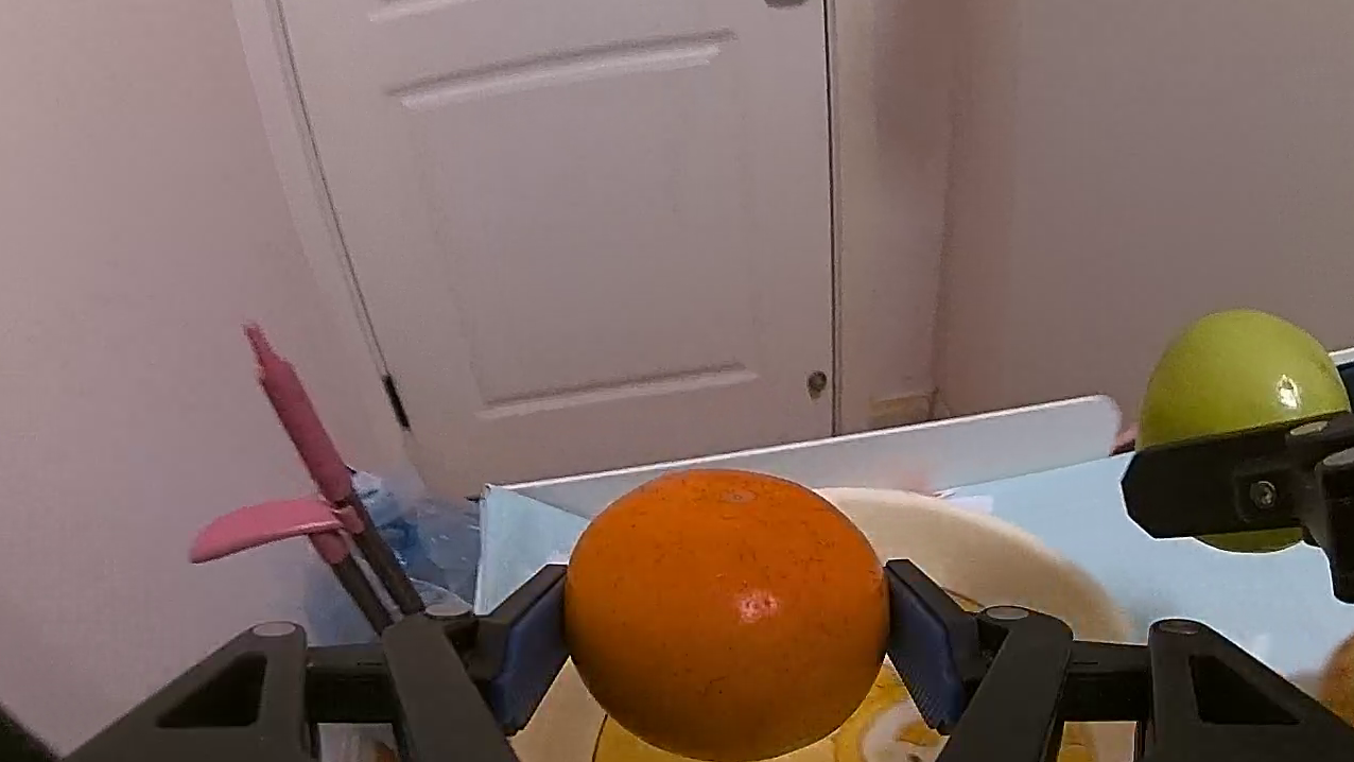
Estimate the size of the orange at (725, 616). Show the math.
Physical size ~ 5.3 cm
Opposite edges: (565, 616), (887, 616)
Apparent size = 887 - 565 = 322 px
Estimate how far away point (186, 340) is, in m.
0.750
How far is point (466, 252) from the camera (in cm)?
114.6
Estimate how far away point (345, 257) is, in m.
1.114
